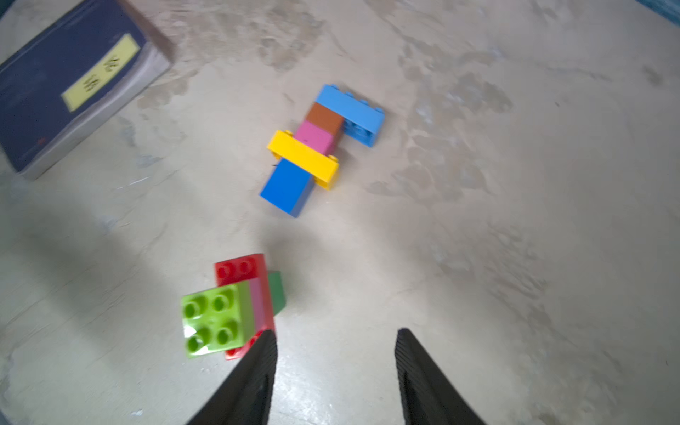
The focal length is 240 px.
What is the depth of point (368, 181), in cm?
24.5
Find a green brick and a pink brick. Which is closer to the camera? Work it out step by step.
Green brick: pixel (218, 317), depth ≈ 13.4 cm
Pink brick: pixel (310, 135), depth ≈ 21.9 cm
Compare the depths: 13.4 < 21.9
Answer: green brick
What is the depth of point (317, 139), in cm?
21.8
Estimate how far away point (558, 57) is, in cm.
26.3
